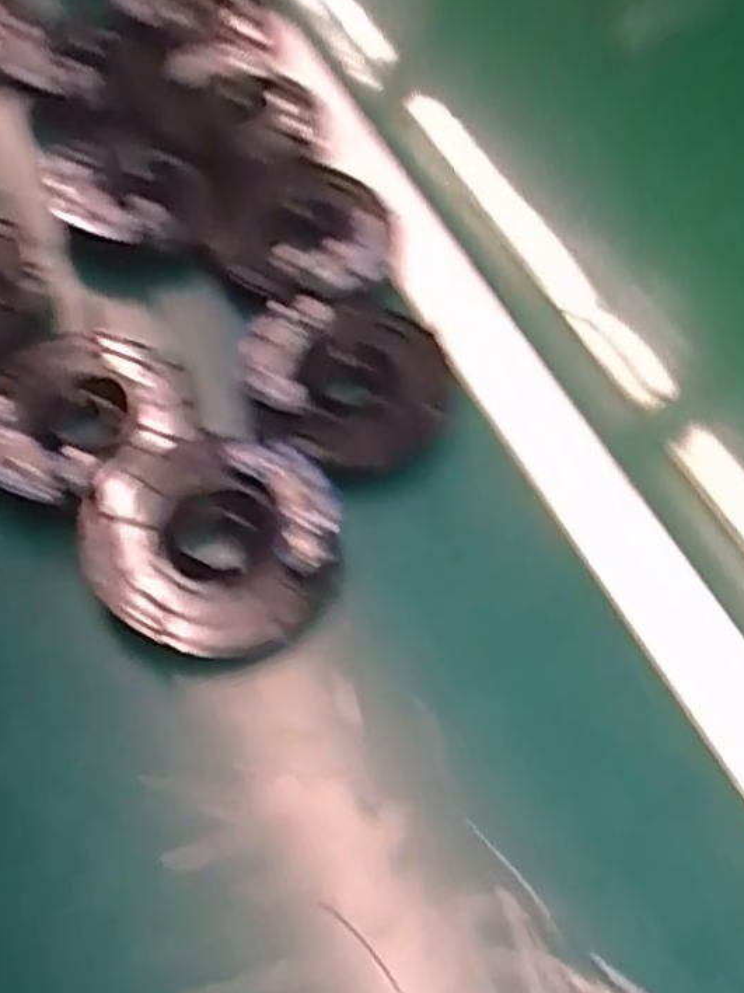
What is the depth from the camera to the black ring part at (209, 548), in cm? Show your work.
Edges: (77, 548), (339, 548)
Real size across the view ≈ 11.0 cm
Apparent size = 339 − 77 = 262 px
Focal length ≈ 880 px
Distance = focal length × real size / apparent size = 880 × 11.0 / 262 = 36.9 cm
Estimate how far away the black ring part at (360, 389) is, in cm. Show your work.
Edges: (242, 389), (453, 389)
Real size across the view ≈ 10.0 cm
Apparent size = 453 − 242 = 211 px
Distance = focal length × real size / apparent size = 880 × 10.0 / 211 = 41.7 cm
